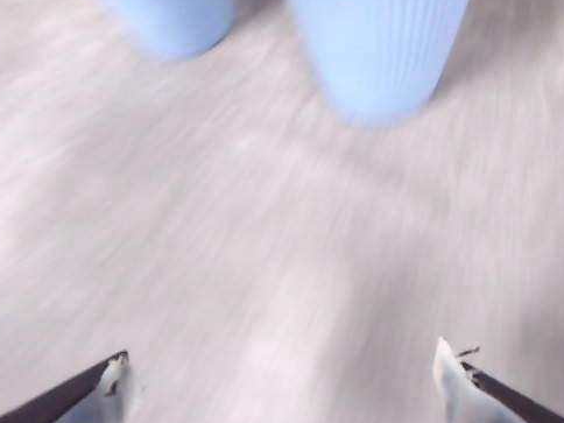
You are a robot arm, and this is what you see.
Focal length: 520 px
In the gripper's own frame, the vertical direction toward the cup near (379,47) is up.
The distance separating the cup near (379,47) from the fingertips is 4.4in.
